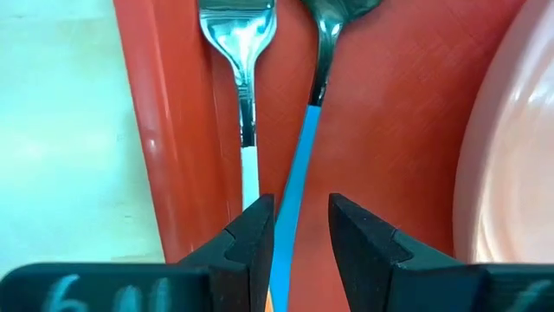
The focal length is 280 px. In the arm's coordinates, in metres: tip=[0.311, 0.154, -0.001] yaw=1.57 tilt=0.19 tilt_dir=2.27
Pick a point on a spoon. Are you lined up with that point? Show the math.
Spoon: at (333, 13)
Going straight down, the gripper lands at: (301, 201)
Offset right in the picture ≈ 0.011 m
Offset up in the picture ≈ 0.071 m
Picture right, in the arm's axes = (cos(yaw), sin(yaw)) = (cos(1.57), sin(1.57)) = (0.001, 1.000)
Picture up, in the arm's axes = (-sin(yaw), cos(yaw)) = (-1.000, 0.001)
Move = offset right * picture right + offset up * picture up = 0.011 * (0.001, 1.000) + 0.071 * (-1.000, 0.001) = (-0.071, 0.011) m
Target = tip + move = (0.311, 0.154) + (-0.071, 0.011) = (0.240, 0.165) m
Length of the move = sqrt((-0.071)^2 + 0.011^2) = 0.072 m
Lined up (within 0.02 m)? 0.072 >= 0.02, so no
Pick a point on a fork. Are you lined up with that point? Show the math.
Fork: at (238, 35)
Going straight down, the gripper lands at: (301, 201)
Offset right in the picture ≈ -0.024 m
Offset up in the picture ≈ 0.063 m
Picture right, in the arm's axes = (cos(yaw), sin(yaw)) = (cos(1.57), sin(1.57)) = (0.001, 1.000)
Picture up, in the arm's axes = (-sin(yaw), cos(yaw)) = (-1.000, 0.001)
Move = offset right * picture right + offset up * picture up = -0.024 * (0.001, 1.000) + 0.063 * (-1.000, 0.001) = (-0.063, -0.024) m
Target = tip + move = (0.311, 0.154) + (-0.063, -0.024) = (0.248, 0.130) m
Length of the move = sqrt((-0.063)^2 + (-0.024)^2) = 0.067 m
Lined up (within 0.02 m)? 0.067 >= 0.02, so no
